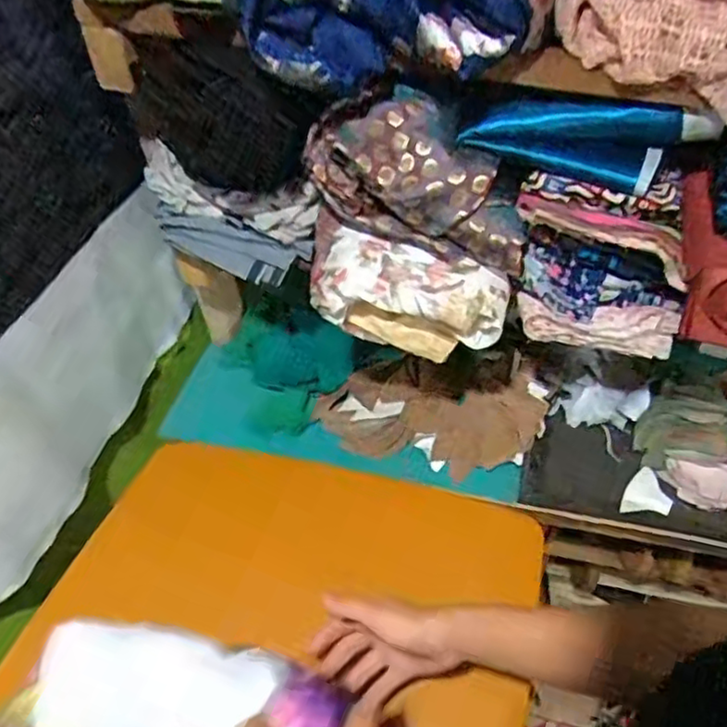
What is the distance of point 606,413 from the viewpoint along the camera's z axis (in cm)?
89.2

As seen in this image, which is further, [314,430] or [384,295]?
[314,430]

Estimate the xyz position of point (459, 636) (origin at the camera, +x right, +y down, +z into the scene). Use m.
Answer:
(0.072, 0.206, 0.467)

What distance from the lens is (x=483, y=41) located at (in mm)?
561

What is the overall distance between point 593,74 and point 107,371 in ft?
2.326

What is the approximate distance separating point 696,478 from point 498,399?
28.9 centimetres

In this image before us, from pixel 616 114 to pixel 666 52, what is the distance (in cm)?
6.9

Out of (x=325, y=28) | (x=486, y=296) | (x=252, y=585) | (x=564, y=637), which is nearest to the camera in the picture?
(x=564, y=637)

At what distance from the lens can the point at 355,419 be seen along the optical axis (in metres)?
0.910

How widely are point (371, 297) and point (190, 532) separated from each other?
1.161ft

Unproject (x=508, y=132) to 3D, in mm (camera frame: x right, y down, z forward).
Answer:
(143, -221, 649)

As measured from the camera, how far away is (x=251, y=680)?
43.7 cm

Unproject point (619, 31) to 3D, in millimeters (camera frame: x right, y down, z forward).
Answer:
(214, -272, 551)

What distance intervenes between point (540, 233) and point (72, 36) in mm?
523

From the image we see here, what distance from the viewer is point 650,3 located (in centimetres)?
53.4

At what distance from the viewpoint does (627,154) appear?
64.2 centimetres

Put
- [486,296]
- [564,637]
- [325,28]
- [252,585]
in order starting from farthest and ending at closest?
1. [252,585]
2. [486,296]
3. [325,28]
4. [564,637]

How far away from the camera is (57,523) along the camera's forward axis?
853mm

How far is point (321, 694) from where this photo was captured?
0.431 meters

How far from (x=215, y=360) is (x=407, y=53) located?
0.656 meters

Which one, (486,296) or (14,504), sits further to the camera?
(14,504)

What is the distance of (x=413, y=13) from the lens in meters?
0.568

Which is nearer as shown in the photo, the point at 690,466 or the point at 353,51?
the point at 353,51
